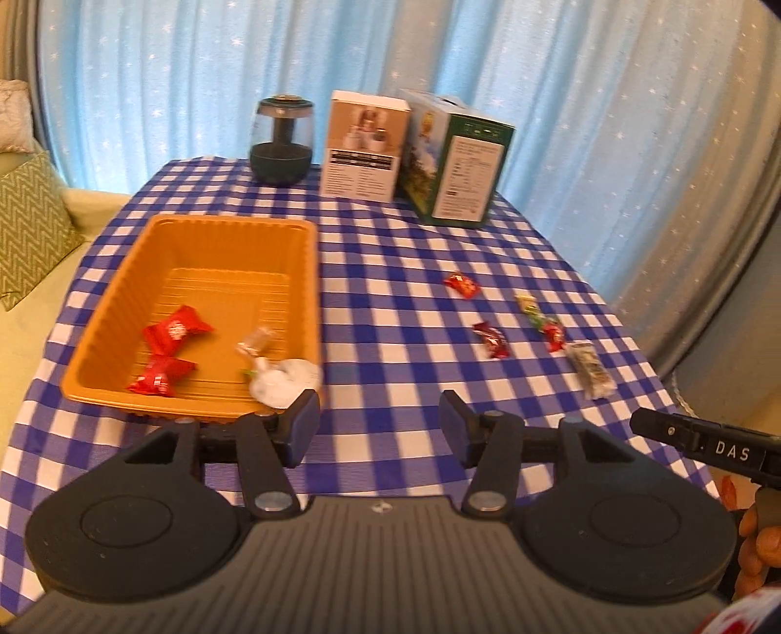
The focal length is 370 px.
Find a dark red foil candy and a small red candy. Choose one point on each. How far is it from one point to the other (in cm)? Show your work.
Dark red foil candy: at (494, 342), depth ≈ 41.4 cm
Small red candy: at (166, 335), depth ≈ 31.7 cm
Gap across the image ≈ 34.6 cm
Depth gap = 41.4 - 31.7 = 9.7 cm
Straight-line distance = √(gap across the image² + depth gap²) = √(34.6² + 9.7²) = 35.9 cm
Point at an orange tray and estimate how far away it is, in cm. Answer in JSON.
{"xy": [245, 273], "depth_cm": 43.9}
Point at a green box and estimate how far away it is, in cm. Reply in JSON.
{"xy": [454, 148], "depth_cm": 53.4}
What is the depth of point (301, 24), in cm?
66.0
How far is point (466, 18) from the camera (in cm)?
65.1
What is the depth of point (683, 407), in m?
0.950
